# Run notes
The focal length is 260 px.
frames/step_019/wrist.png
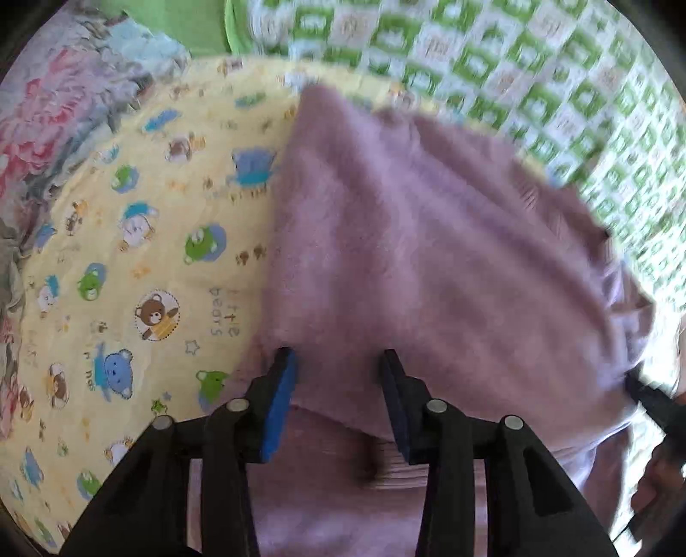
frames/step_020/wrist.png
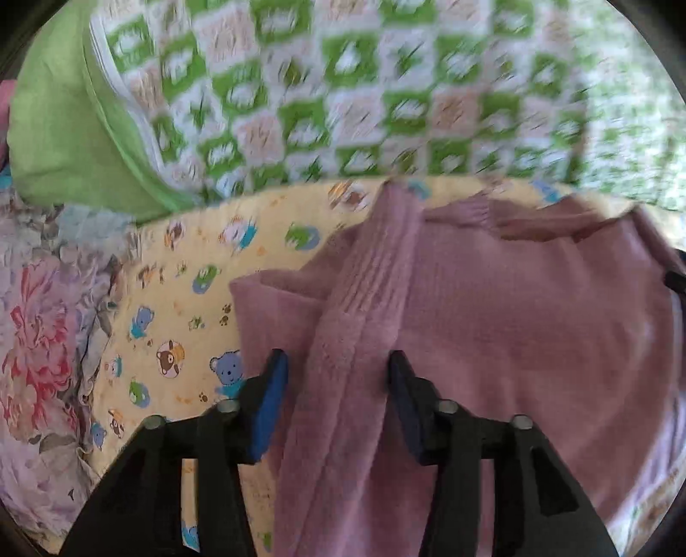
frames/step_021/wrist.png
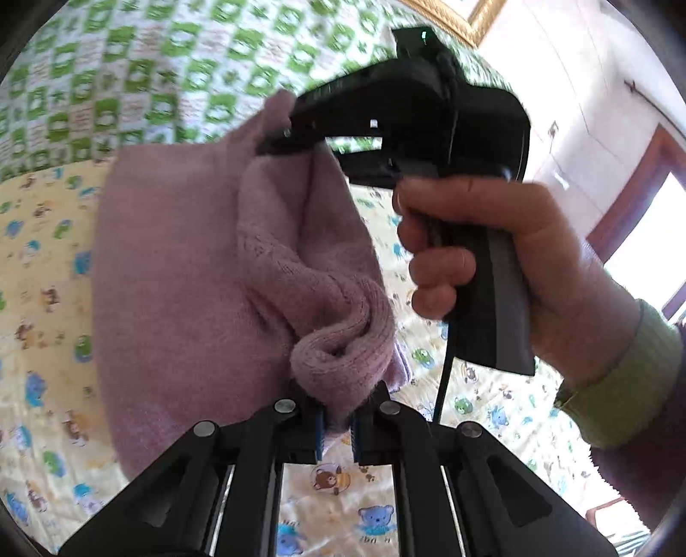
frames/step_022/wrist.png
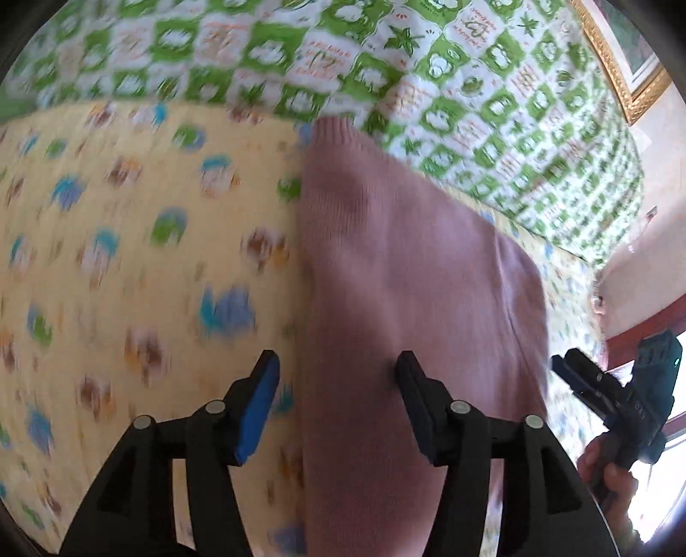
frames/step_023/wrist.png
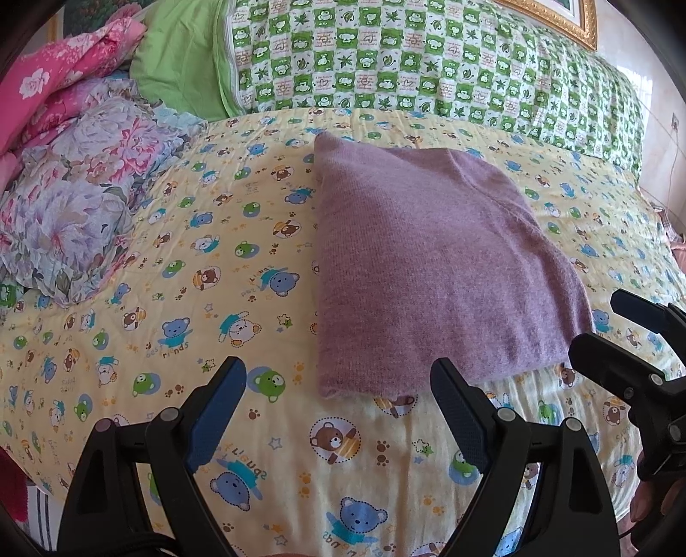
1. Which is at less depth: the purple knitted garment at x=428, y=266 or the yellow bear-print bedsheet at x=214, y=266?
the purple knitted garment
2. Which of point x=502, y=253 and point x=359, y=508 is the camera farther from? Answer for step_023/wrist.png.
point x=502, y=253
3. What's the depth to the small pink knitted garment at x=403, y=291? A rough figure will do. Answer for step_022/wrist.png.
0.15 m
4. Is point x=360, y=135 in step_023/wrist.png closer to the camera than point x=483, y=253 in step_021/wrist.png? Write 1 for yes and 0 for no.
0
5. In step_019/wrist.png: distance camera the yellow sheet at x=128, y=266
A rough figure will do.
0.13 m
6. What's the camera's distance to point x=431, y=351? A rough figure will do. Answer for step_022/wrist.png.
0.14 m
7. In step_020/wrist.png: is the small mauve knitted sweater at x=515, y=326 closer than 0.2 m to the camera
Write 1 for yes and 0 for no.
1
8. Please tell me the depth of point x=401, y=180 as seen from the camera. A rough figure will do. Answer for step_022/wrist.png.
0.18 m
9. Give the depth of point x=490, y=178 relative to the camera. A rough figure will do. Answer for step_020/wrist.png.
0.19 m
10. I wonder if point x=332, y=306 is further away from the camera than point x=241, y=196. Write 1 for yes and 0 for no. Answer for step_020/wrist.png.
0
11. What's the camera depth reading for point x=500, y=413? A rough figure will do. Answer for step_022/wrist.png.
0.15 m
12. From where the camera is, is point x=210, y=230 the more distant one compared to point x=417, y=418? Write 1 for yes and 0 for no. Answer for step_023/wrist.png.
1
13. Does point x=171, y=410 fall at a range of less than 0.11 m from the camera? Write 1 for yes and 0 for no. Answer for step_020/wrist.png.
0
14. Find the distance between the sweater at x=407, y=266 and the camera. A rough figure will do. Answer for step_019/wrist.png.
0.13 m
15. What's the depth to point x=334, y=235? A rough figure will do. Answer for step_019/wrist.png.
0.13 m
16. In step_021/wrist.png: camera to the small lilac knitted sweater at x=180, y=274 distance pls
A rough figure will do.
0.14 m
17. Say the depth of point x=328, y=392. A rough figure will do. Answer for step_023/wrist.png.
0.15 m
